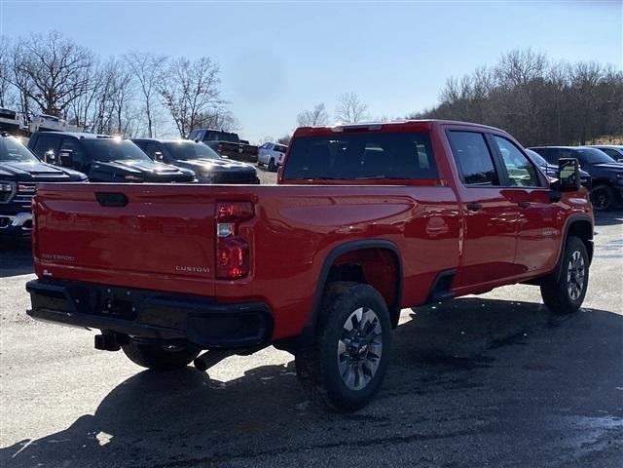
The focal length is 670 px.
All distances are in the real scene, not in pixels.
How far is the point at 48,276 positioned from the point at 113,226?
2.45 feet

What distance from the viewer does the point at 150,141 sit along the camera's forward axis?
1630 cm

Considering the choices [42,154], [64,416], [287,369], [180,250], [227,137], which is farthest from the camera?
[227,137]

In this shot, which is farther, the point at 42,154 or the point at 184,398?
the point at 42,154

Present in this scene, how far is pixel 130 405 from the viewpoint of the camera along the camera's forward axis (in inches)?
181

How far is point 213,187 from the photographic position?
3.61m

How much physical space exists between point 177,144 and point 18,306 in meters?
9.57

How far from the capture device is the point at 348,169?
5891 millimetres

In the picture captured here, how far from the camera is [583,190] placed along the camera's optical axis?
7.41m

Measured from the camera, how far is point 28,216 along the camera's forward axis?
10.0 meters

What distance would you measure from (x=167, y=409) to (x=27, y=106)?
4683cm

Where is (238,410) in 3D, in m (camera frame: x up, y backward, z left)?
(-1.16, -4.44, 0.48)

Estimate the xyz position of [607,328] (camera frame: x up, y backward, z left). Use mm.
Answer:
(-922, -6617, -2908)

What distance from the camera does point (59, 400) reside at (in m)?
4.67

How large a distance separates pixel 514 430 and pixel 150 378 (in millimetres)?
2662

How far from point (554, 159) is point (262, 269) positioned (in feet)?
56.7

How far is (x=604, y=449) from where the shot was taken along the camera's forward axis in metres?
3.84

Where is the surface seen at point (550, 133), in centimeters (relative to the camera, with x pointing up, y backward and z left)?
(751, -5025, -1781)

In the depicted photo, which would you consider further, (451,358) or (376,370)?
(451,358)

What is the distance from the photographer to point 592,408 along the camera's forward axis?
14.7 feet

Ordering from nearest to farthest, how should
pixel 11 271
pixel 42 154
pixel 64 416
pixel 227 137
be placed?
pixel 64 416 < pixel 11 271 < pixel 42 154 < pixel 227 137

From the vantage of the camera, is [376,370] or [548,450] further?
[376,370]

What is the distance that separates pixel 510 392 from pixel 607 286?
15.1 feet
